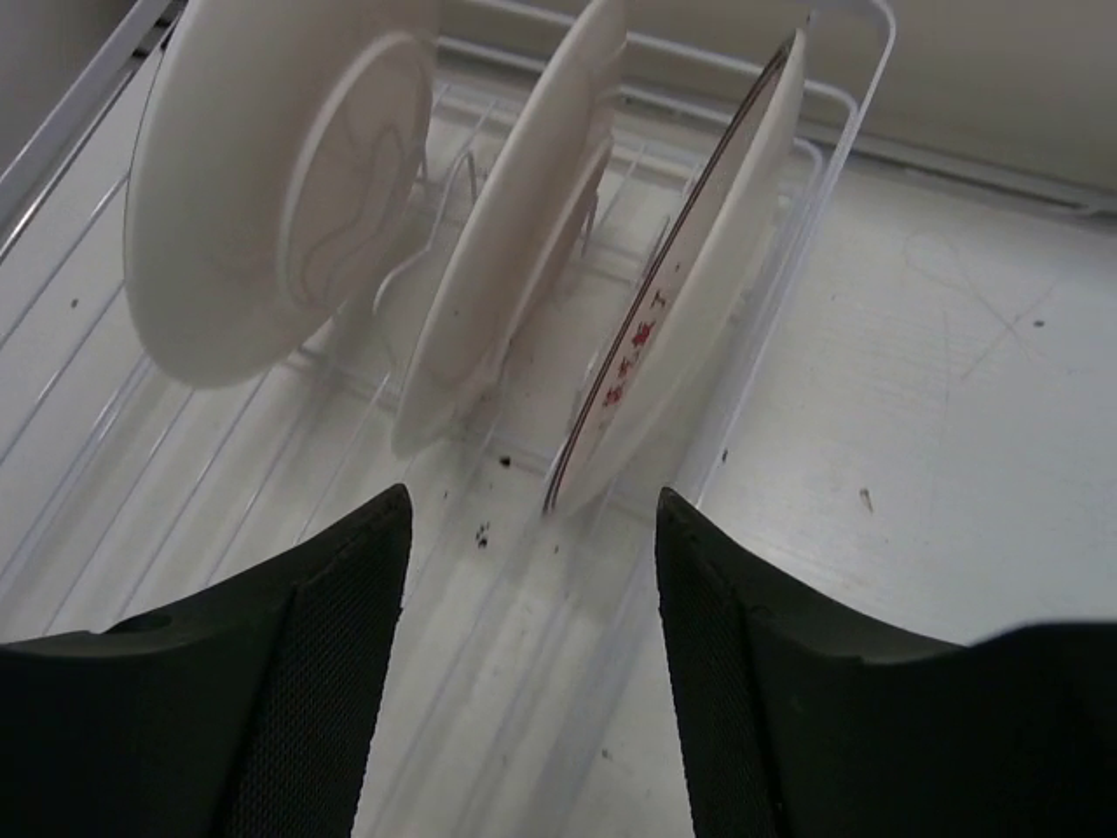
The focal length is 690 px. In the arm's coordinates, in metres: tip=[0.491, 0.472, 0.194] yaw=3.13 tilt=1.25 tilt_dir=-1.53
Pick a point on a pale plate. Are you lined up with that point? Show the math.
Pale plate: at (536, 196)
Spot straight below the gripper: (599, 597)
Error right in the picture ≈ -0.004 m
Error up in the picture ≈ 0.102 m
Picture right, in the arm's axes = (cos(yaw), sin(yaw)) = (cos(3.13), sin(3.13)) = (-1.000, 0.012)
Picture up, in the arm's axes = (-sin(yaw), cos(yaw)) = (-0.012, -1.000)
Move = error right * picture right + error up * picture up = -0.004 * (-1.000, 0.012) + 0.102 * (-0.012, -1.000) = (0.003, -0.102) m
Goal = tip + move = (0.491, 0.472) + (0.003, -0.102) = (0.494, 0.370) m
Length of the move = sqrt(0.003^2 + (-0.102)^2) = 0.102 m
Lined up (within 0.02 m)? 0.102 >= 0.02, so no
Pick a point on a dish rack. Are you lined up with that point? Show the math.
Dish rack: at (145, 487)
Spot straight below the gripper: (599, 597)
Error right in the picture ≈ -0.232 m
Error up in the picture ≈ 0.056 m
Picture right, in the arm's axes = (cos(yaw), sin(yaw)) = (cos(3.13), sin(3.13)) = (-1.000, 0.012)
Picture up, in the arm's axes = (-sin(yaw), cos(yaw)) = (-0.012, -1.000)
Move = error right * picture right + error up * picture up = -0.232 * (-1.000, 0.012) + 0.056 * (-0.012, -1.000) = (0.231, -0.059) m
Goal = tip + move = (0.491, 0.472) + (0.231, -0.059) = (0.722, 0.413) m
Length of the move = sqrt(0.231^2 + (-0.059)^2) = 0.238 m
Lined up (within 0.02 m)? 0.238 >= 0.02, so no
